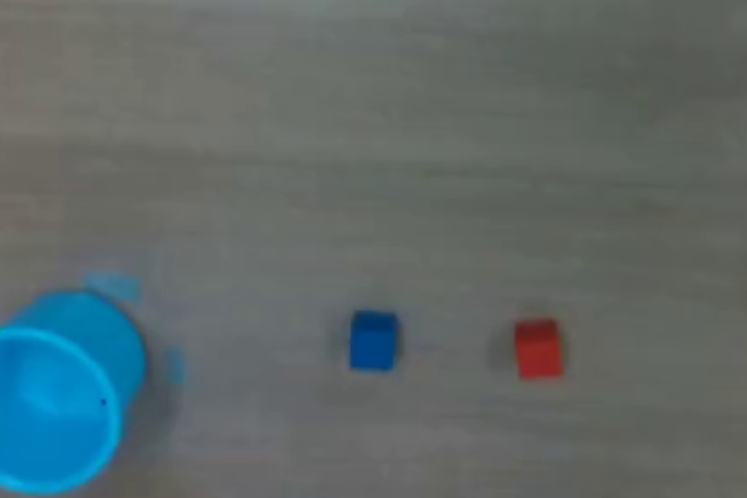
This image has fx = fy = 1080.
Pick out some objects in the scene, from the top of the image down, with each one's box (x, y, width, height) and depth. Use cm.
blue cube: [349, 310, 51, 62], 61.1 cm
red cube: [515, 319, 48, 60], 61.1 cm

